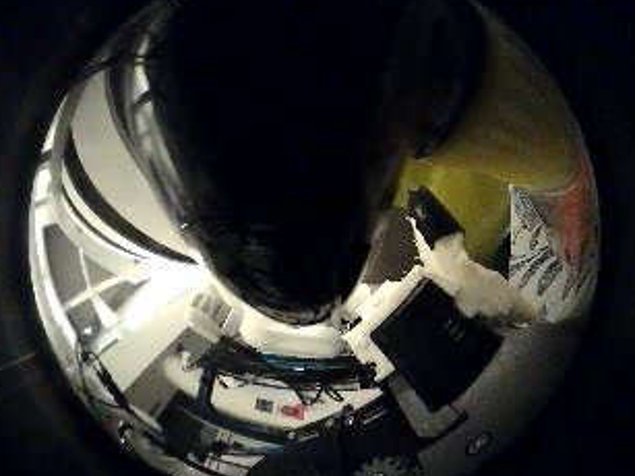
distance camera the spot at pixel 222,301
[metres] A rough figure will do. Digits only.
0.35
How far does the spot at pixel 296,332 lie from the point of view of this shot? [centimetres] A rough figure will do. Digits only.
25
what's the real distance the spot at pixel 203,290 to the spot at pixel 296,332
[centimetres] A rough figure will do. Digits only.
28
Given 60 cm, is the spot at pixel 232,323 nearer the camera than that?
yes
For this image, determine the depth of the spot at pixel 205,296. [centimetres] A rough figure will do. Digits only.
33
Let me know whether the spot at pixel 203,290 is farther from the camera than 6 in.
yes
